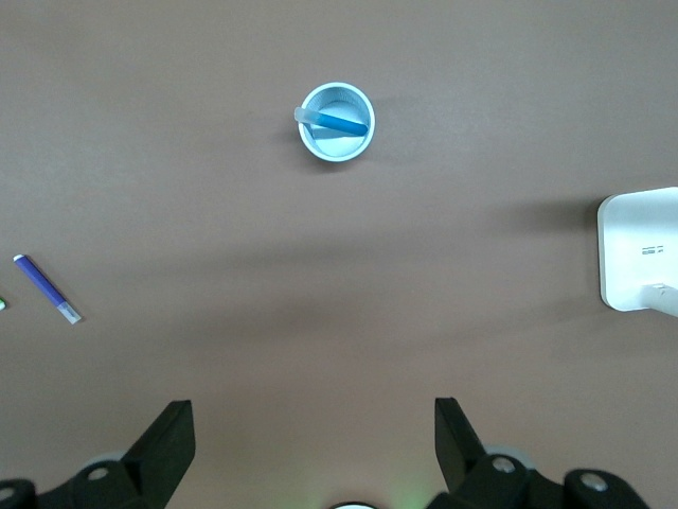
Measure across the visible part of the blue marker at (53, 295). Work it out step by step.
Actual size: about 13.0 cm
Edge pixels: (17, 256), (77, 321)
Size in the image = sqrt((77 - 17)^2 + (321 - 256)^2) = 88 px
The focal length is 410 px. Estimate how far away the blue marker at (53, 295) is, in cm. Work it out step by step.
Depth = focal length * actual size / size in the image = 410 * 13.0 / 88 = 60.6 cm
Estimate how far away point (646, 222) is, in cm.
56.4
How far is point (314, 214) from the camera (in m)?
0.598
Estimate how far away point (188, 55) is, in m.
0.564
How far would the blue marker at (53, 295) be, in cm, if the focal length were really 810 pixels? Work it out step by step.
Depth = focal length * actual size / size in the image = 810 * 13.0 / 88 = 119.7 cm
